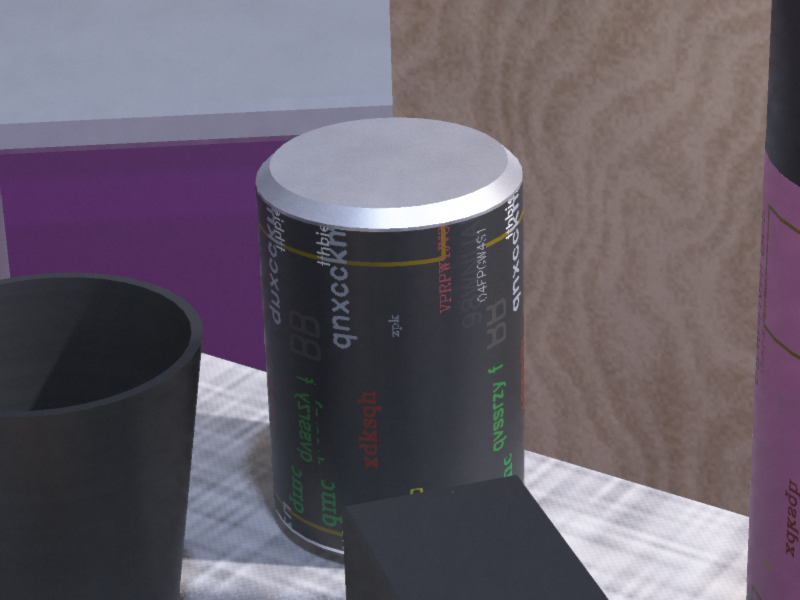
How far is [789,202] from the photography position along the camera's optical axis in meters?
0.518

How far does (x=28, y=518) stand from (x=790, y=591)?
7.45 inches

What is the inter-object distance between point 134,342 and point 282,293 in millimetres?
43

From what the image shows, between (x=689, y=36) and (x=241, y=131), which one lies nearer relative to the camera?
(x=689, y=36)

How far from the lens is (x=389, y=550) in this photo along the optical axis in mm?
543

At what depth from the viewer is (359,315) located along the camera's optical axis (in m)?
0.632

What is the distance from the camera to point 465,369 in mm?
644

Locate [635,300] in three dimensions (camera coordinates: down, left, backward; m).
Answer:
(0.000, -0.089, -0.891)

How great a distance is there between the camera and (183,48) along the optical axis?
167.3 centimetres

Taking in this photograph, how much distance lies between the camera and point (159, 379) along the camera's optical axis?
589 millimetres

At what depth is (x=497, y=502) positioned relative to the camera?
561 mm

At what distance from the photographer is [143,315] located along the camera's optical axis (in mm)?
641

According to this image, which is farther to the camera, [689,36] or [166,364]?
[689,36]

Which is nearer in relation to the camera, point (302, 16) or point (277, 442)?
point (277, 442)

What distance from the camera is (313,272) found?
63.2cm

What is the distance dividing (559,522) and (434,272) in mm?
101

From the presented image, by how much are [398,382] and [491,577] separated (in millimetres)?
117

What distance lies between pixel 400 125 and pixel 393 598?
188 millimetres

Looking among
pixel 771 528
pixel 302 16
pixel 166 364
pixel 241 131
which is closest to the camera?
pixel 771 528

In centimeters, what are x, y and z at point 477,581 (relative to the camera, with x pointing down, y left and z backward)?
(6.3, -1.7, -53.0)

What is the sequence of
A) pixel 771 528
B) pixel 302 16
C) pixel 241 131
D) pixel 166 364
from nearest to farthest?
pixel 771 528
pixel 166 364
pixel 241 131
pixel 302 16

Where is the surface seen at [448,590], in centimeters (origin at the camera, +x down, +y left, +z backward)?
(6.5, -1.1, -52.7)

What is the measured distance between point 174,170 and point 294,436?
6.680 ft
